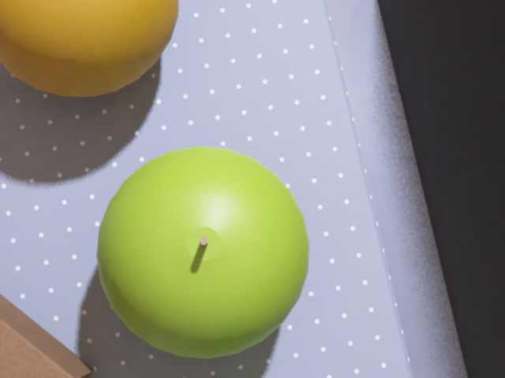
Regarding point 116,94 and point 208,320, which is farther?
point 116,94

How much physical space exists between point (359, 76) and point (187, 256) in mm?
984

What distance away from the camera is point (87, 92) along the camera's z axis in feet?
0.972

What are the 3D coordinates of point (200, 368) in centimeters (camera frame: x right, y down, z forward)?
(-2.0, 6.8, 31.8)

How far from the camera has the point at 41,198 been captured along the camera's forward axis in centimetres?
32.4

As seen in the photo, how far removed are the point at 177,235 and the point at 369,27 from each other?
1.012m

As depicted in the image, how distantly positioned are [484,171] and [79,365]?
0.717m

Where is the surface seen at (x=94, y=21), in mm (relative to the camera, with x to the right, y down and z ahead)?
(-51, -54, 272)

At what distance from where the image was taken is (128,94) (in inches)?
13.09

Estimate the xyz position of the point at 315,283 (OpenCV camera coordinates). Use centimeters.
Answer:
(2.4, 3.7, 32.6)

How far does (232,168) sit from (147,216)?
0.104ft

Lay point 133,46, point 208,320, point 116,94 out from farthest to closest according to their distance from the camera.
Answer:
point 116,94, point 133,46, point 208,320

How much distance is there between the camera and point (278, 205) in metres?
0.272

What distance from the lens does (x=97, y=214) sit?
0.325 m

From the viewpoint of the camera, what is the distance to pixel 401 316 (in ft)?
3.812

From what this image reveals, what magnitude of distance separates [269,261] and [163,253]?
0.109ft

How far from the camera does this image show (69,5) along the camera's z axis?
0.883 ft

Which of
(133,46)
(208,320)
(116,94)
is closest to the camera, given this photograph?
(208,320)

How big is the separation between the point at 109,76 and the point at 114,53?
0.011 m

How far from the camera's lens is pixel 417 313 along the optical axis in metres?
1.164

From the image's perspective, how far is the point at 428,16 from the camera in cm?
102.1

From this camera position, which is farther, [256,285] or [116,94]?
[116,94]
